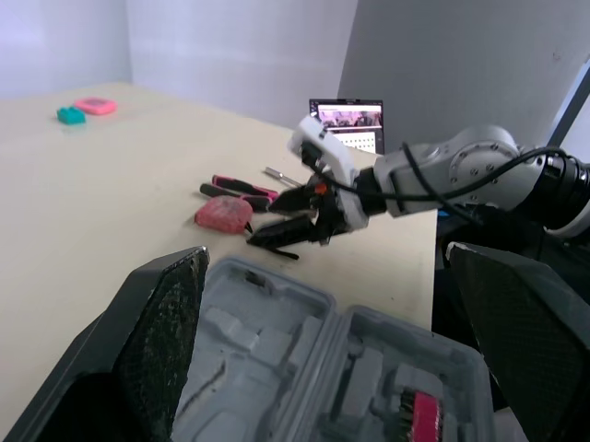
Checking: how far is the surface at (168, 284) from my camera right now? 7.5 cm
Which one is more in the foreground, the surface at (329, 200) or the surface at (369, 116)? The surface at (329, 200)
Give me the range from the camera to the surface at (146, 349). 6.3 cm
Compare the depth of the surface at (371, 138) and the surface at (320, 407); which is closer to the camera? The surface at (320, 407)
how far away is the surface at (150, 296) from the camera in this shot 6.7 cm
